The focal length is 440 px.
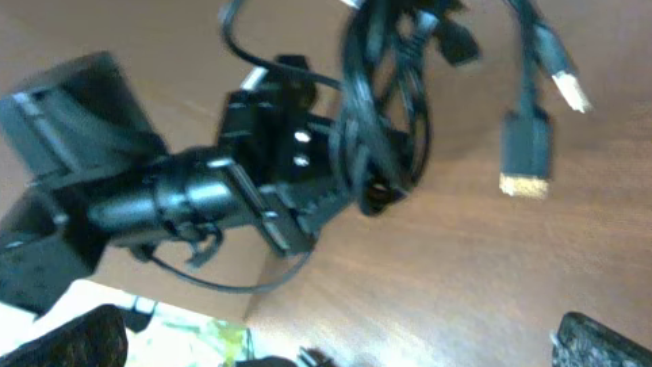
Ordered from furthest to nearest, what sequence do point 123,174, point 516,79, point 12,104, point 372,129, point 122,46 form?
1. point 122,46
2. point 516,79
3. point 123,174
4. point 12,104
5. point 372,129

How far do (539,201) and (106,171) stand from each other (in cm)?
37.8

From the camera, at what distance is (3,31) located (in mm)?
824

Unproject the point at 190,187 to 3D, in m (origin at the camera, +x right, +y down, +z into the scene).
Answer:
(-0.082, 0.002, 0.269)

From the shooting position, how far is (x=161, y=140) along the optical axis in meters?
0.294

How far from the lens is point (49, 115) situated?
0.244 meters

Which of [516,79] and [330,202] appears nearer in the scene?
[330,202]

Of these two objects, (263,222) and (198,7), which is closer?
(263,222)

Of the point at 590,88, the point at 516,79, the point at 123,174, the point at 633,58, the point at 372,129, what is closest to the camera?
the point at 372,129

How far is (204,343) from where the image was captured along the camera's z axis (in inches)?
99.75

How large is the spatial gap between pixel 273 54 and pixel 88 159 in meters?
0.820

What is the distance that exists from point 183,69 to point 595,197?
830 millimetres

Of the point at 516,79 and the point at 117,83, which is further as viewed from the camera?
the point at 516,79

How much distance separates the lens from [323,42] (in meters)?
1.076

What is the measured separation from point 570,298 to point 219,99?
810mm

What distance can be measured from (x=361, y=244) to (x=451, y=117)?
0.773 ft

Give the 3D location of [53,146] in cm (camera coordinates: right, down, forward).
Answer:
(-15.6, -2.1, 25.7)

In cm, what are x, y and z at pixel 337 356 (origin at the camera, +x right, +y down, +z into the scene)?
(1.7, 24.4, 62.5)

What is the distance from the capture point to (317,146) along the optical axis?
0.271m

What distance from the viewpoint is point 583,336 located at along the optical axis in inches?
3.28

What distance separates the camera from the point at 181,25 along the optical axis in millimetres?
945

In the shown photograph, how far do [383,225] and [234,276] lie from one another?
492 mm

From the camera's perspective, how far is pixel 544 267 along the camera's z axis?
0.392 m
